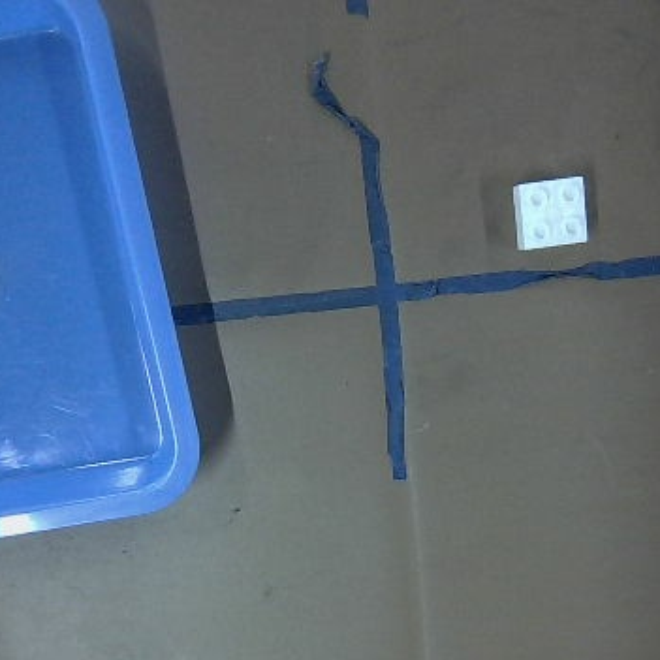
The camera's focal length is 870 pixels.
I need the width of the white block.
A) 3.5 cm
B) 0.8 cm
C) 1.3 cm
D) 2.2 cm
=> A)
Report the depth value at the white block.
A) 43.2 cm
B) 23.2 cm
C) 6.7 cm
D) 12.5 cm
=> A)
